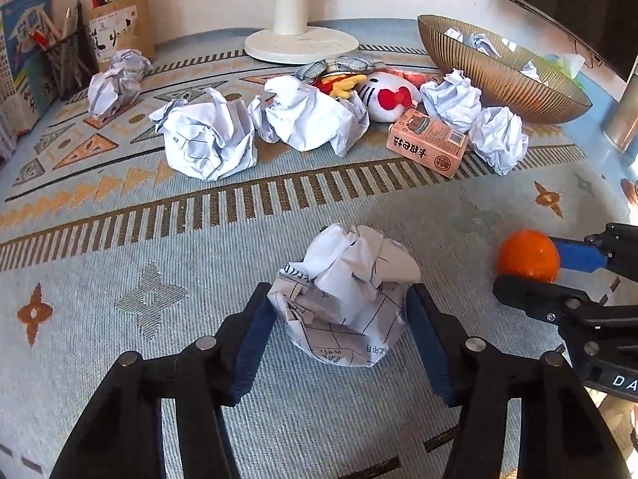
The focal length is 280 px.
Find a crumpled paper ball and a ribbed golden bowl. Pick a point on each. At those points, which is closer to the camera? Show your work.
Crumpled paper ball: at (347, 286), depth ≈ 9.7 cm
Ribbed golden bowl: at (503, 80), depth ≈ 22.1 cm
Depths: 9.7 < 22.1
Answer: crumpled paper ball
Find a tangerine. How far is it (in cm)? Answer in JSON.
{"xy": [528, 261], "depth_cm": 12.2}
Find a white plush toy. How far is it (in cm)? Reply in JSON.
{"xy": [384, 94], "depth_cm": 19.6}
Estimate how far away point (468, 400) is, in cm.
5.3
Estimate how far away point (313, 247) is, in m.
0.106
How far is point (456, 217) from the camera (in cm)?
17.2
